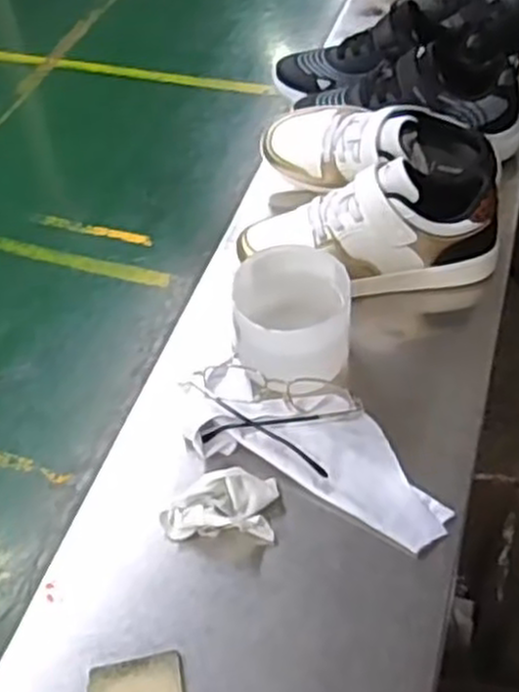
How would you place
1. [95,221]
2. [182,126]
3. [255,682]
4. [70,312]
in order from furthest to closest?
[182,126] → [95,221] → [70,312] → [255,682]

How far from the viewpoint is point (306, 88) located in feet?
2.81

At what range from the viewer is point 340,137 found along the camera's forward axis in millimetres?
727

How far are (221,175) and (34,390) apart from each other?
0.32 metres

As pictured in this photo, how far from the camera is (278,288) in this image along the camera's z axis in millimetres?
630

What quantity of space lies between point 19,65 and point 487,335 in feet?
2.51

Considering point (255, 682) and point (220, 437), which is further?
point (220, 437)

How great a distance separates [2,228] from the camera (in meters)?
0.83

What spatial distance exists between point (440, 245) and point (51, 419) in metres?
0.36

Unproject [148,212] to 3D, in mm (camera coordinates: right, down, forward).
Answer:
(-122, -146, 842)

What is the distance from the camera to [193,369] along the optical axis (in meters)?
0.66

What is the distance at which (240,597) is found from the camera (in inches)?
20.83

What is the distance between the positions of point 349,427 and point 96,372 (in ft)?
0.78

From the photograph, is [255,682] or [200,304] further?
[200,304]

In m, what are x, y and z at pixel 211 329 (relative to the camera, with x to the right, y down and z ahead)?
(-0.042, -0.015, 0.681)

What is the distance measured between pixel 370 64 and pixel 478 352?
1.159 feet

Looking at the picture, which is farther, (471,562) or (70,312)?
(471,562)

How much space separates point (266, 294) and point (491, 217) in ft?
0.66

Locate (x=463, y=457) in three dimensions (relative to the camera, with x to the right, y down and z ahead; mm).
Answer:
(150, 82, 587)

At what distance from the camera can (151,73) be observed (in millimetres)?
1012

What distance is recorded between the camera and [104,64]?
1039 mm

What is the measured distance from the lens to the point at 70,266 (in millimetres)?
787

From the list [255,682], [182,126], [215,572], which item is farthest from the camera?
[182,126]
